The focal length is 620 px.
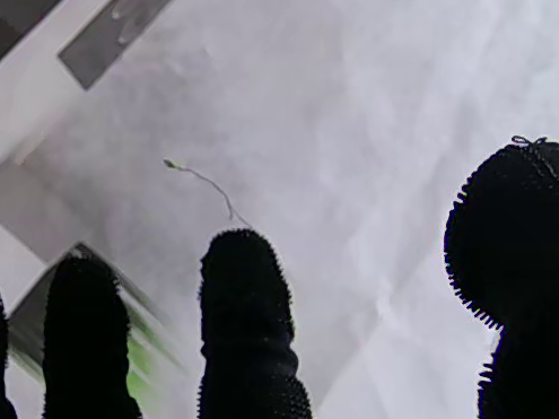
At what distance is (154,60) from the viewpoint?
1.483 ft

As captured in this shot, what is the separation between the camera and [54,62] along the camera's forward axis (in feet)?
1.38

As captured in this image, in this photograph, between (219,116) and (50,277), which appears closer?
(50,277)

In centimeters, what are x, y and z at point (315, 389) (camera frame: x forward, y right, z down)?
(46.5, 2.3, 13.0)

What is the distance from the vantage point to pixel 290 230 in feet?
1.57

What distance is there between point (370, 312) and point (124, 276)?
0.19m

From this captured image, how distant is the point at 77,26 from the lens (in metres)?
0.43

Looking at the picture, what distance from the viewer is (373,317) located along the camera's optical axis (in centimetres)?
49.4

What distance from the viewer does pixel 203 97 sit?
0.47m

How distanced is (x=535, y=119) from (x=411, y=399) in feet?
0.86

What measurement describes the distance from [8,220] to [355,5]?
32.8 centimetres

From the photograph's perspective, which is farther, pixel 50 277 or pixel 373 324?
pixel 373 324

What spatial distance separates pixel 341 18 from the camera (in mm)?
526

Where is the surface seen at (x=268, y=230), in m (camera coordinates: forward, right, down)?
(0.470, -0.011, 0.016)

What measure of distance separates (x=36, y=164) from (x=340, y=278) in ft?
0.79

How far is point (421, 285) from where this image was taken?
1.692ft

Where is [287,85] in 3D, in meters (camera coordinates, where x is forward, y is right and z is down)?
(0.496, 0.003, -0.096)

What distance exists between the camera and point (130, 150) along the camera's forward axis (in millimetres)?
436

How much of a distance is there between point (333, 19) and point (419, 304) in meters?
0.23

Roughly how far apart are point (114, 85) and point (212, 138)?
0.271ft
